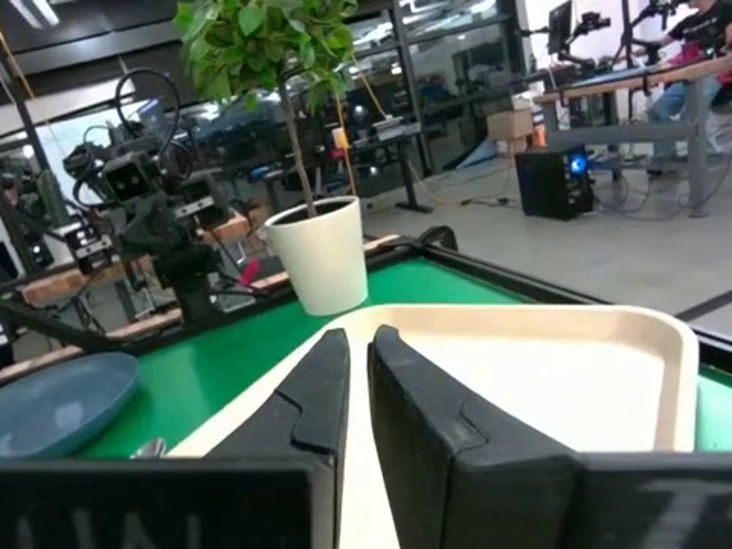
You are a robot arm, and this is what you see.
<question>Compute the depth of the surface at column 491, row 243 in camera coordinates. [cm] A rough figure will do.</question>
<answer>~355 cm</answer>
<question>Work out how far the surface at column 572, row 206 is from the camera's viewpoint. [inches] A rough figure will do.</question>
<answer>~141 in</answer>
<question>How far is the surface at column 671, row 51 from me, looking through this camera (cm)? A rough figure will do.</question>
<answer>~346 cm</answer>
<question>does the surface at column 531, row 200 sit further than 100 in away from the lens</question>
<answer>yes</answer>
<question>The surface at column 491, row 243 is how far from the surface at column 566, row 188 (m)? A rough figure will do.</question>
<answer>~0.63 m</answer>
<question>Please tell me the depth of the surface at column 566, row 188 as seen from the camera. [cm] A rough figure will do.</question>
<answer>~355 cm</answer>
